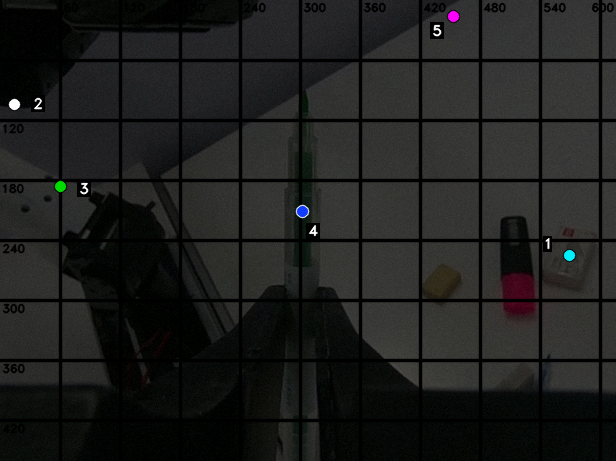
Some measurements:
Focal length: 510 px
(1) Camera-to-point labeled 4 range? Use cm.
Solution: About 14.0 centimetres
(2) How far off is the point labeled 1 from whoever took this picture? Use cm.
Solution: About 43.5 centimetres
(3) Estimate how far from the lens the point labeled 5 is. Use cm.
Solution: About 77.5 centimetres
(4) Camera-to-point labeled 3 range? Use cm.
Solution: About 44.5 centimetres
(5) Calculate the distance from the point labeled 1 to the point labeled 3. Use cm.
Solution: About 44.5 centimetres
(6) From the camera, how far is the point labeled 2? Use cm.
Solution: About 29.5 centimetres
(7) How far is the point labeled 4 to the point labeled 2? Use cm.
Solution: About 23.7 centimetres
